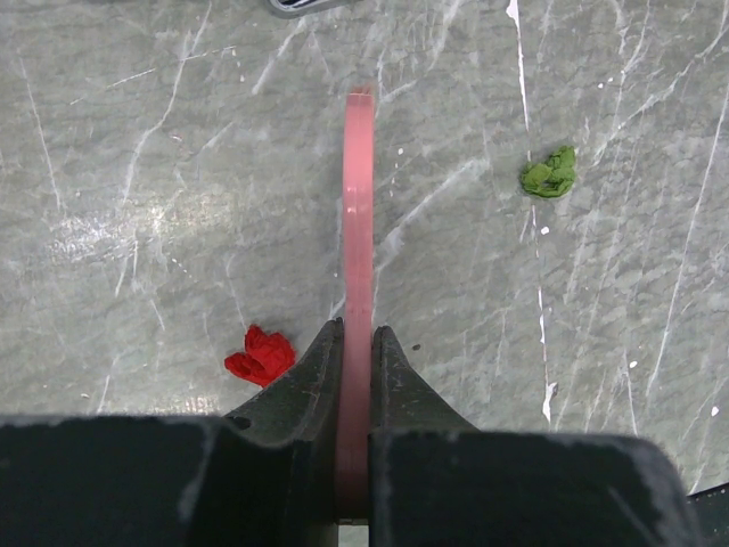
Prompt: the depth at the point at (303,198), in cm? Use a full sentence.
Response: The estimated depth of the point at (303,198) from the camera is 32.4 centimeters.

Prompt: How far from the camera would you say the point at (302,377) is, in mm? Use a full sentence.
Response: From where the picture was taken, the point at (302,377) is about 100 millimeters away.

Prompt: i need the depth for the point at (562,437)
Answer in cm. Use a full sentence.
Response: In camera coordinates, the point at (562,437) has a depth of 3.4 centimeters.

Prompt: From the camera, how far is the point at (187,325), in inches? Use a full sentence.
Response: The range from the camera to the point at (187,325) is 12.3 inches.

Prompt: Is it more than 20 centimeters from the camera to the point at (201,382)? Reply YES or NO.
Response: YES

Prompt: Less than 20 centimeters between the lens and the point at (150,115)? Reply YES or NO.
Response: NO

